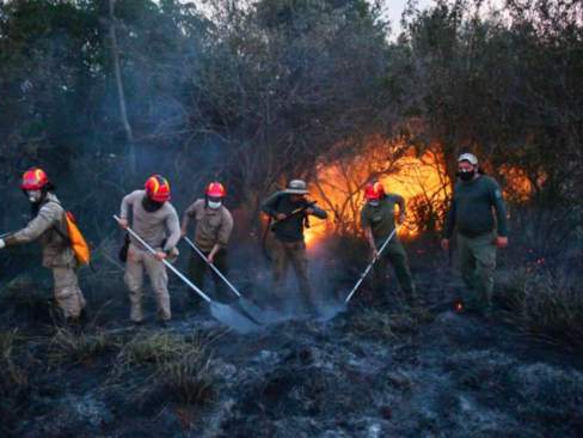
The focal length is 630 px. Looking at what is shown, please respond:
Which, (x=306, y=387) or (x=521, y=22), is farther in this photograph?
(x=521, y=22)

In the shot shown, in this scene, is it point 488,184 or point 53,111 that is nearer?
point 488,184

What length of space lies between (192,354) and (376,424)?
5.94ft

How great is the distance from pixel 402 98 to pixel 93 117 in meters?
5.67

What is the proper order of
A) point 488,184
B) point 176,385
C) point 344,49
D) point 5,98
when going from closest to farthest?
point 176,385
point 488,184
point 5,98
point 344,49

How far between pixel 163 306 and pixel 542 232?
633 centimetres

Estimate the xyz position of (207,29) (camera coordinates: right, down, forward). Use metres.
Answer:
(-1.42, -3.19, 10.59)

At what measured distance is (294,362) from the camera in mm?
6055

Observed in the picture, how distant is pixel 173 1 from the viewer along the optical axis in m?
11.8

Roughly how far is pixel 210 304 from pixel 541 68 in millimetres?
5600

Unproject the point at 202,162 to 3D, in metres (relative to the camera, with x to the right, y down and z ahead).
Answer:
(-1.57, -1.00, 11.10)

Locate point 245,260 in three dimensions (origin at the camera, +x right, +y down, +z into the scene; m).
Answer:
(-0.78, 0.70, 10.73)

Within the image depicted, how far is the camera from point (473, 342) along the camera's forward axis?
6.67m

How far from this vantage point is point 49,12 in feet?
36.6

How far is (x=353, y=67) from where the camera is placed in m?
10.8

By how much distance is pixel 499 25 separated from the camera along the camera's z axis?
938 centimetres

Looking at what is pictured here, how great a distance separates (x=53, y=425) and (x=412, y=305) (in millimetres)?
4758

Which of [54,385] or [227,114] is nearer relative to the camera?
[54,385]

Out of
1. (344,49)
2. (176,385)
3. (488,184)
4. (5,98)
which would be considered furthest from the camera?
(344,49)

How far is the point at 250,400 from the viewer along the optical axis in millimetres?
5324

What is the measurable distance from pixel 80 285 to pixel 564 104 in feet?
23.2

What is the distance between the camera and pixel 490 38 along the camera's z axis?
31.2 feet

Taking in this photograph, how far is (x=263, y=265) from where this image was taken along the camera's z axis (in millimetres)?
10609
